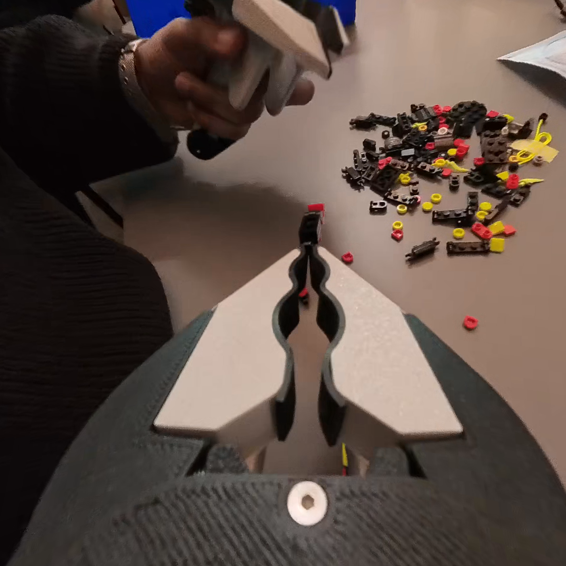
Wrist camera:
The depth of the small black-and-red lego assembly located at (312, 222) exceeds that of the point at (205, 374) by three inches.
From where the picture was taken, the grey table located at (531, 368) is about seven inches away.
Looking through the camera, the point at (46, 30) is about eleven inches away.
The segment joining the point at (481, 235) and the point at (205, 374) has a length of nine inches.
Along the camera's viewing axis, the point at (59, 351) is eight inches out.
In terms of distance to the camera, between the point at (15, 297) and the point at (218, 219) the larger belongs to the point at (218, 219).
The distance between the lens and the point at (481, 235) is nine inches.
The point at (95, 241) appears at a camera distance of ten inches.
